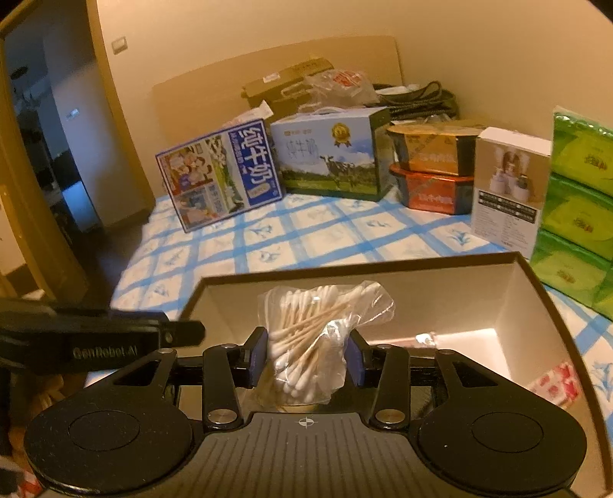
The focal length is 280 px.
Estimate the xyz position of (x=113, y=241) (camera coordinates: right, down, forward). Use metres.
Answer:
(-1.847, -0.225, 2.309)

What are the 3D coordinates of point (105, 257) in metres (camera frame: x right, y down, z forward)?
(-1.760, -0.068, 2.087)

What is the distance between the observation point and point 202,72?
3.550ft

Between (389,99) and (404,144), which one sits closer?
(404,144)

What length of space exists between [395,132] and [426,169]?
0.310 feet

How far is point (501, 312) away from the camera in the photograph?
27.3 cm

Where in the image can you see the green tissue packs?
[578, 214]

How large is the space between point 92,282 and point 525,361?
241.7 cm

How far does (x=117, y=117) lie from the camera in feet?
3.70

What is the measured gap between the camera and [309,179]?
69.4cm

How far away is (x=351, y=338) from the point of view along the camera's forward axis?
0.390 feet

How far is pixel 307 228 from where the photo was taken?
1.908 ft

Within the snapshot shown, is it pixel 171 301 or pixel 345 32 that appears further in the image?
pixel 345 32

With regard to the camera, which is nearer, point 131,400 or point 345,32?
point 131,400

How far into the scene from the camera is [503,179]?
352mm

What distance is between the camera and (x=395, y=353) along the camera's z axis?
9.0 cm

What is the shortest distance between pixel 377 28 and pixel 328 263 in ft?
4.94

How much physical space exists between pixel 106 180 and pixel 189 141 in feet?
7.73
